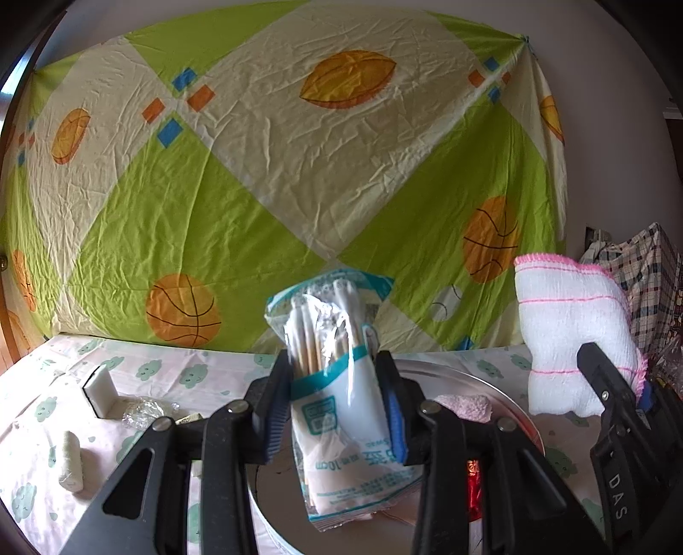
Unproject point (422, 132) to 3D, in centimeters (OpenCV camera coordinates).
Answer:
(13.8, -24.9, 33.5)

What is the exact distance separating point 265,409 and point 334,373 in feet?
0.099

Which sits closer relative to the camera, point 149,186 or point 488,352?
point 149,186

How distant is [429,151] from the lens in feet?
1.121

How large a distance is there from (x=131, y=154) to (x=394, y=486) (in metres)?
0.508

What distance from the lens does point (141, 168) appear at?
297 millimetres

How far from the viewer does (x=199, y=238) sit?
0.345 metres

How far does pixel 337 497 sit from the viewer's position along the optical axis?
0.072 metres

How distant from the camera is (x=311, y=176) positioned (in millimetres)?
341

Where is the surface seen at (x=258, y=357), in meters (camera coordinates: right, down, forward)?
(-0.129, 0.112, 0.423)

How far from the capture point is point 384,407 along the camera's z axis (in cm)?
8.8

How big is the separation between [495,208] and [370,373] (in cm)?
44.2

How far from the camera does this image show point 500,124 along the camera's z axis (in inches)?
13.44

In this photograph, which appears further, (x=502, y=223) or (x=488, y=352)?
(x=488, y=352)

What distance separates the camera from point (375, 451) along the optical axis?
0.262ft

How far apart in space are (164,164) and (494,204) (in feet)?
1.820

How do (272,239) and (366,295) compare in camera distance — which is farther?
(272,239)
